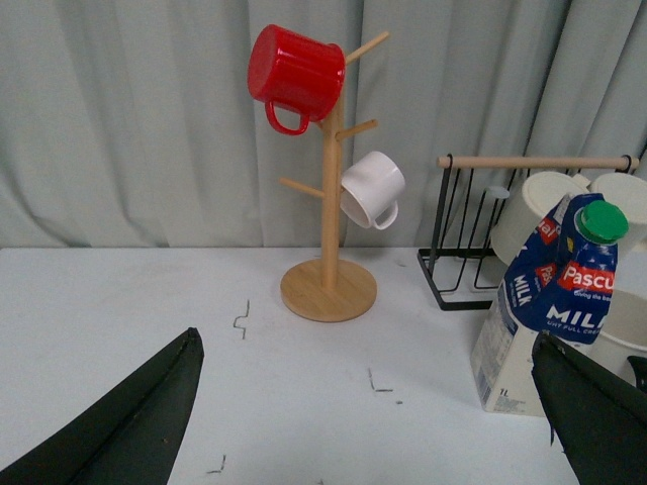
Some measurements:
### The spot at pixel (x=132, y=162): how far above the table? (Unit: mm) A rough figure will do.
About 147 mm.

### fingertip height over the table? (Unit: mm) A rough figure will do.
About 255 mm.

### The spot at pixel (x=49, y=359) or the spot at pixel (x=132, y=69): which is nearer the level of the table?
The spot at pixel (x=49, y=359).

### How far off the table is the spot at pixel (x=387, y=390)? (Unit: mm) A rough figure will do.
About 0 mm.

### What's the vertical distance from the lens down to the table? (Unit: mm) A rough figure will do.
About 325 mm.

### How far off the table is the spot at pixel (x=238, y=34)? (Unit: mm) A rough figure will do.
About 300 mm.

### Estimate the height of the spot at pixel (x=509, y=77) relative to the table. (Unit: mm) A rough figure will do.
About 258 mm.

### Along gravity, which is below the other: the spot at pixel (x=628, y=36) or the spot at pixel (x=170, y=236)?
The spot at pixel (x=170, y=236).

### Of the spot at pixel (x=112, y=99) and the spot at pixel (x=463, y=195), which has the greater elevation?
The spot at pixel (x=112, y=99).

